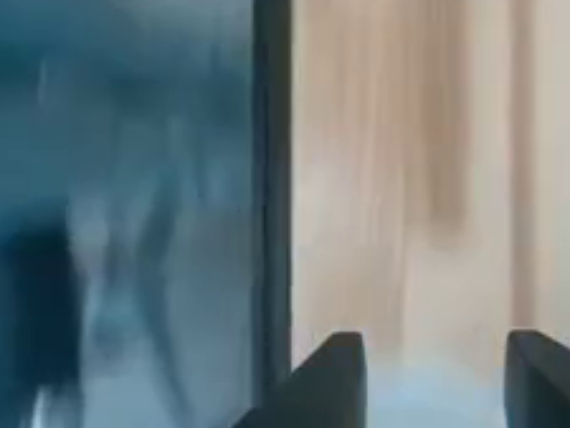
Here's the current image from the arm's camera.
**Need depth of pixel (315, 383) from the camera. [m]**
0.086 meters

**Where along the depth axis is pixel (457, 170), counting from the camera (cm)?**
28.1 centimeters

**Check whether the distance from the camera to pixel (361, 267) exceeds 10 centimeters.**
Yep

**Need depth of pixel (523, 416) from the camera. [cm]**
9.5 centimeters

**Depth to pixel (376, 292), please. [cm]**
30.2 centimeters

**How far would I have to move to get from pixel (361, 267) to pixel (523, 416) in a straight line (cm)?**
21.2 centimeters

